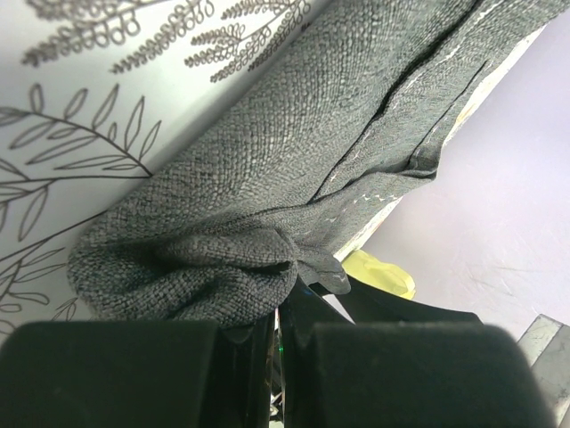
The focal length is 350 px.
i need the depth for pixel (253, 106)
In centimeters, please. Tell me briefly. 7.2 centimeters.
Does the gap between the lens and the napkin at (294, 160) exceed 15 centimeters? No
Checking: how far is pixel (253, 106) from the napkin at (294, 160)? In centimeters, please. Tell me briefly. I get 2.5 centimeters.
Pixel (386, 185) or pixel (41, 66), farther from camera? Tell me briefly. Pixel (386, 185) is further.
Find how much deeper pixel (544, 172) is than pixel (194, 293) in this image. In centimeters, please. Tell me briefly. Roughly 39.5 centimeters farther from the camera.
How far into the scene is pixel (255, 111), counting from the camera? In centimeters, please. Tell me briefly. Close to 7.2 centimeters.
